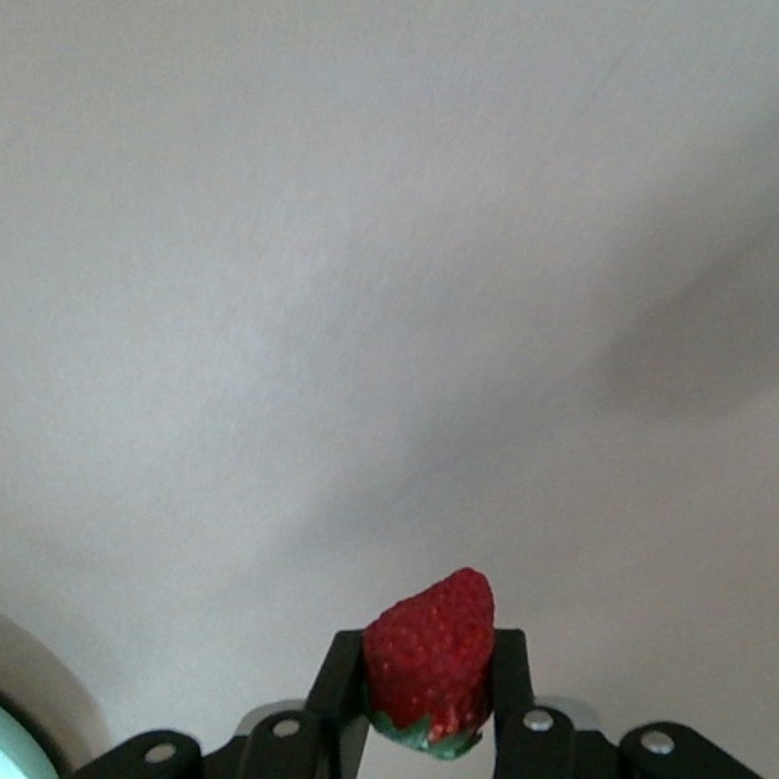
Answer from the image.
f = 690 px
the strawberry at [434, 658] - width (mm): 26
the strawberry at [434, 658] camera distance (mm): 140
